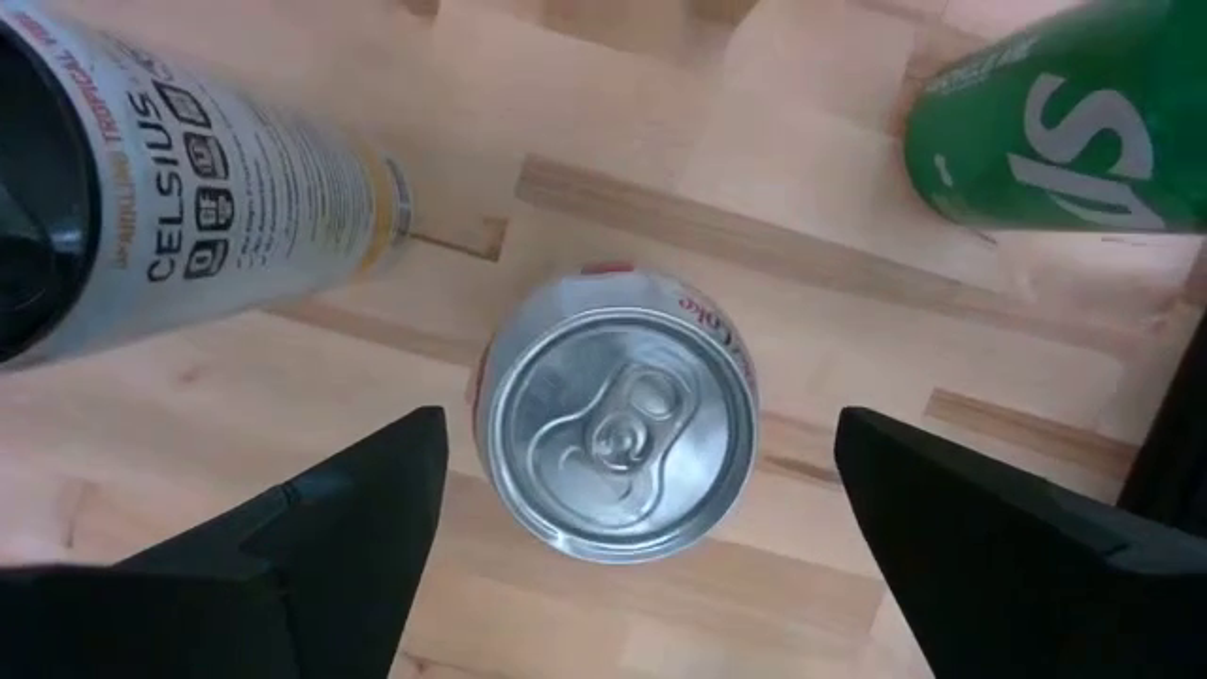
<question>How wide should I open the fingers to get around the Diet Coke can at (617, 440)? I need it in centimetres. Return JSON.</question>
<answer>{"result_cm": 5.7}</answer>
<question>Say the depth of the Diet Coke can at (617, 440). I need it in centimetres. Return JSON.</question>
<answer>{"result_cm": 12.2}</answer>
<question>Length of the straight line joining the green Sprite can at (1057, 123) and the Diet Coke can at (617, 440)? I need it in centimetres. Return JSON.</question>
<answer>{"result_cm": 14.0}</answer>
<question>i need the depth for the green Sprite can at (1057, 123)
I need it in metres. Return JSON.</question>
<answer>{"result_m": 0.155}</answer>
